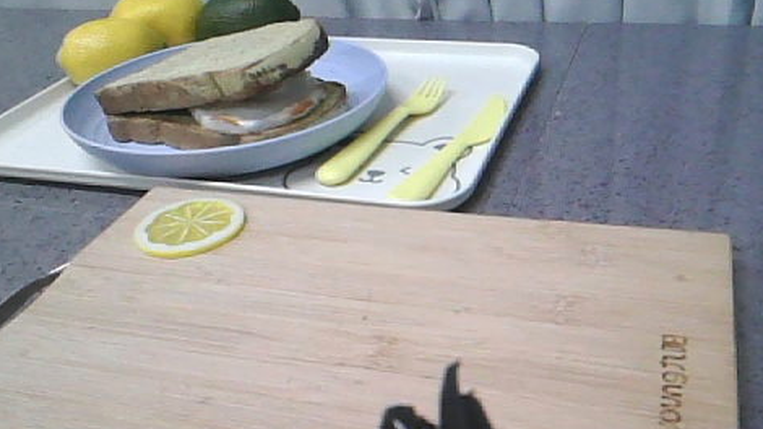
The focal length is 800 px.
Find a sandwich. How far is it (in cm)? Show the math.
Pixel: (236, 88)
Edges: (107, 121), (309, 71)
Size in the image = √((309 − 107)² + (121 − 71)²) = 208 px
True size ≈ 13.9 cm
Depth = focal length × true size ÷ size in the image = 800 × 13.9 ÷ 208 = 53.5 cm
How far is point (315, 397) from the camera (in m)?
0.322
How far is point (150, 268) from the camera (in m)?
0.409
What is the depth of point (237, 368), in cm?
34.1
